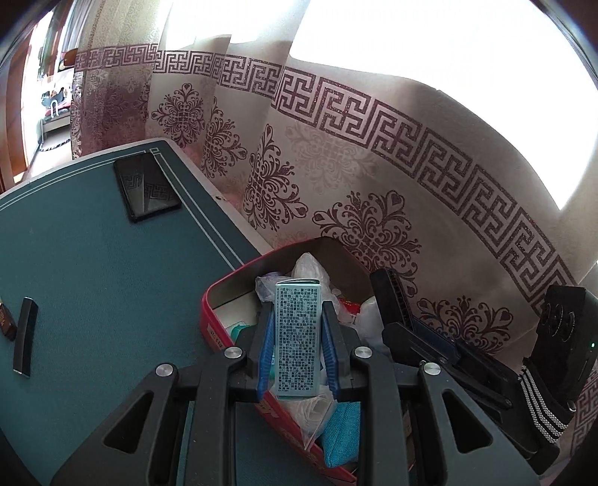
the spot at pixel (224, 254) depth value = 0.268 meters.
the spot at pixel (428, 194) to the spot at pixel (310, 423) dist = 0.203 meters.
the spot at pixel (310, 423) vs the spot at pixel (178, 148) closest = The spot at pixel (310, 423).
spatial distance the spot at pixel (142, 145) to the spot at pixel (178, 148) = 0.078 meters.
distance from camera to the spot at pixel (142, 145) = 0.343 meters.
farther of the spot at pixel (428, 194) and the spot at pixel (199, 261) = The spot at pixel (199, 261).
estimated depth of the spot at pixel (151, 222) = 0.253 meters.
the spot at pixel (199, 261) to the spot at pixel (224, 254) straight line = 0.034 meters.
